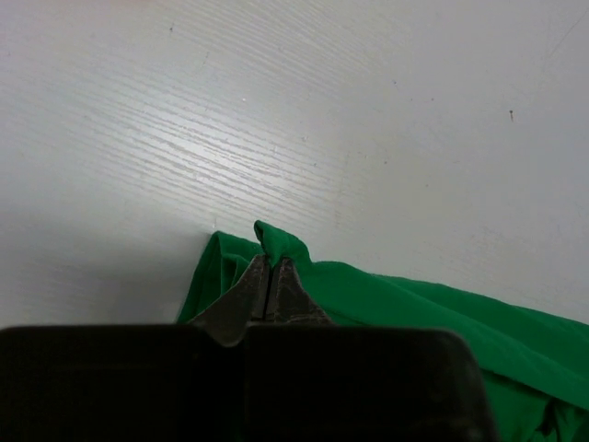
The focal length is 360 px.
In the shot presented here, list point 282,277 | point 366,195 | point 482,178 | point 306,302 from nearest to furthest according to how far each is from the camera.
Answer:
point 306,302, point 282,277, point 366,195, point 482,178

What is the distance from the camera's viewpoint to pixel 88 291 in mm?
208

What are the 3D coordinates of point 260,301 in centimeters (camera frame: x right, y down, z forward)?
(-0.7, 2.0, 9.6)

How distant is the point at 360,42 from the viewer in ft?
0.859

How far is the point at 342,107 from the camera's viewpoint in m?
0.259

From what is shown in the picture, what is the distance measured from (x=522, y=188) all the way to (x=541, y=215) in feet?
0.121

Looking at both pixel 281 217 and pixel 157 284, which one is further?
pixel 281 217

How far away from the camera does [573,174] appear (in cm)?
35.2

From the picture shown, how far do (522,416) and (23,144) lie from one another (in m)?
0.435

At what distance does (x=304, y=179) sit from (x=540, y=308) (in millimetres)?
275

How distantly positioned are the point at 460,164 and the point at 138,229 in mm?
255

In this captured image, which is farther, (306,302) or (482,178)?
(482,178)

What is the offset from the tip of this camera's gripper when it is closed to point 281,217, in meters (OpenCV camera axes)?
(0.001, -0.021, 0.097)

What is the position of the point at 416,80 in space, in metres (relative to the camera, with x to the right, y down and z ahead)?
(0.101, -0.112, 0.281)

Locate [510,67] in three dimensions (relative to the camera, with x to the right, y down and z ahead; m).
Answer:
(0.197, -0.138, 0.315)

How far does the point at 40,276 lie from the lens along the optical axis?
199 millimetres

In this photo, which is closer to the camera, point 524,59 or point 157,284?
point 157,284

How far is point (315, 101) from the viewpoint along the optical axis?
25.1 centimetres

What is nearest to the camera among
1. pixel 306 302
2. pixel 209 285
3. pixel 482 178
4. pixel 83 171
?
pixel 306 302

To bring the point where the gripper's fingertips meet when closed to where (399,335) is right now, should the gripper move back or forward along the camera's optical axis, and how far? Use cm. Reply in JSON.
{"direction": "back", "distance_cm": 11.6}

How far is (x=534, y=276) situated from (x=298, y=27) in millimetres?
307

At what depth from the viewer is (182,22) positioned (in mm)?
218

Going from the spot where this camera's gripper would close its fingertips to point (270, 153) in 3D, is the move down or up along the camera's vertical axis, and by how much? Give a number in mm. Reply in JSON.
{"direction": "up", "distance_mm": 64}

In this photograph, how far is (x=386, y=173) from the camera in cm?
27.5

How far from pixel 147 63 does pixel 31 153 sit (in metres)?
0.082

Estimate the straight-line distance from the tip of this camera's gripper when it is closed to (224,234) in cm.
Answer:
8.9

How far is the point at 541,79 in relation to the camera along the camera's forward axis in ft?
1.082
